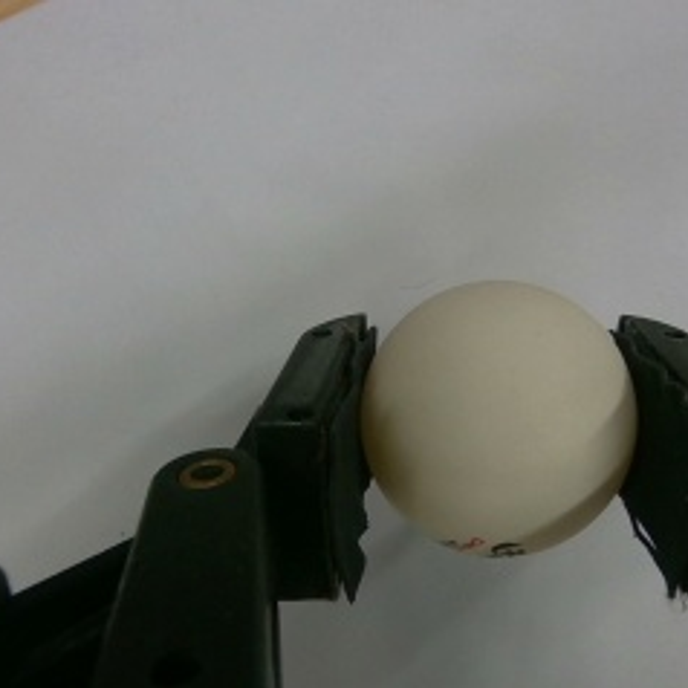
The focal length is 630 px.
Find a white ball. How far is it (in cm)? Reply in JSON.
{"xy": [498, 406], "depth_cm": 7.0}
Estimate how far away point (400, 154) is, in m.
0.176
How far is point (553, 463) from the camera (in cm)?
6.9
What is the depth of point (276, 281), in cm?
16.1
